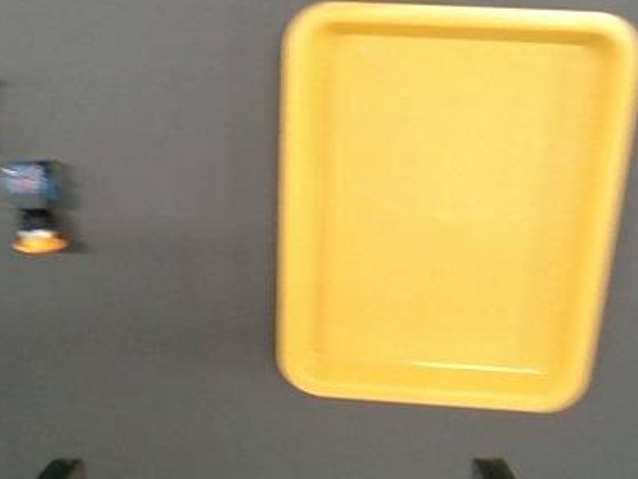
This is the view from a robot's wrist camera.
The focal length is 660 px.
Q: At what distance from the camera does the surface at (77, 242) appear?
A: 599 millimetres
Q: Where along the depth axis is the surface at (192, 351), counting from the camera?
A: 618 millimetres
Q: For this image, is the surface at (307, 171) less than 900 millimetres away from the camera?
A: yes
Q: please estimate depth for the surface at (501, 55)
A: 519 millimetres
